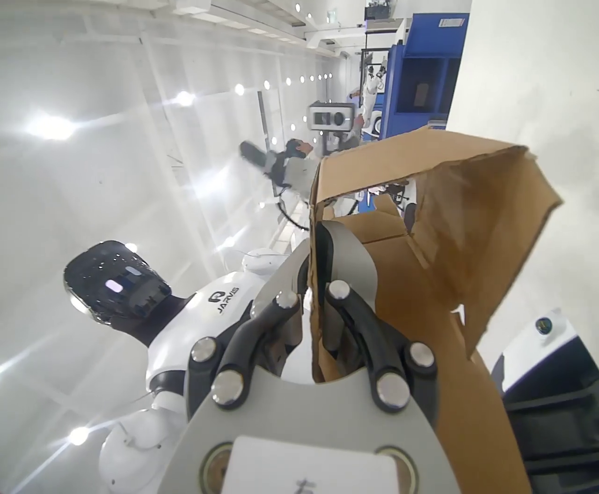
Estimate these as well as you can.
### What's the z-distance of the point at (209, 256) from the camera? Round it.
Estimated at 474 cm.

### Which of the point at (328, 13) and the point at (127, 221) is at the front, depth-wise?
I'd say the point at (127, 221).

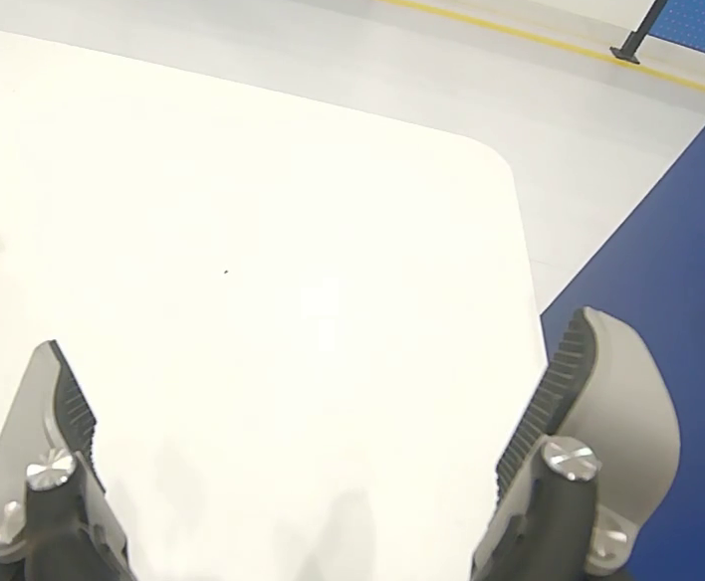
### What's the z-distance of the point at (303, 393) from the camera? Round it.
Estimated at 28 cm.

### Which of the point at (611, 477) and the point at (509, 568) is at the front, depth-wise?
I'd say the point at (509, 568).

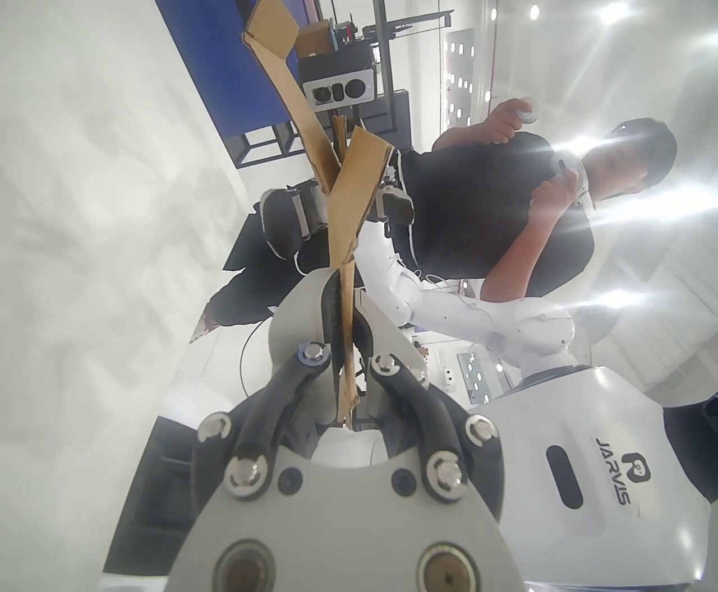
### What's the z-distance of the carton at (351, 185) from the camera? Round it.
Estimated at 12 cm.

### Which of the point at (187, 341) and the point at (298, 165) is at the front, depth-wise?
I'd say the point at (187, 341).

